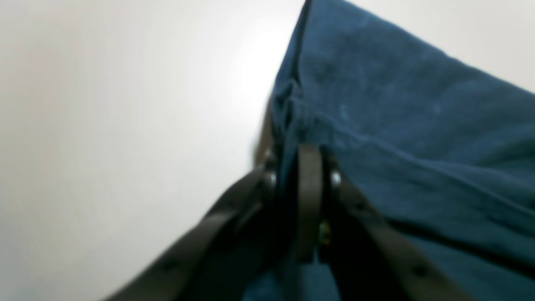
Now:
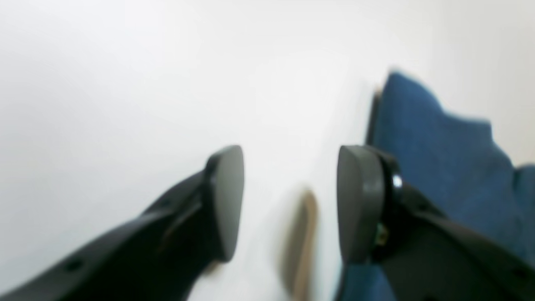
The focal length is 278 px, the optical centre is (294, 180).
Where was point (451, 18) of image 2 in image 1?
out of view
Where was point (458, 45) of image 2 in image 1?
out of view
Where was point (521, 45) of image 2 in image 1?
out of view
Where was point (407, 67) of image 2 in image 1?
out of view
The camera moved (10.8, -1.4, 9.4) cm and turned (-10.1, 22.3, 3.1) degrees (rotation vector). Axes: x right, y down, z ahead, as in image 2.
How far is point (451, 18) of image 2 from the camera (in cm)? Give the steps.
Match in image 1: out of view, so can't triangulate
Depth ≈ 19.9 cm
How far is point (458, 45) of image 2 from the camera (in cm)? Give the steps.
Match in image 1: out of view, so can't triangulate
Depth ≈ 20.5 cm
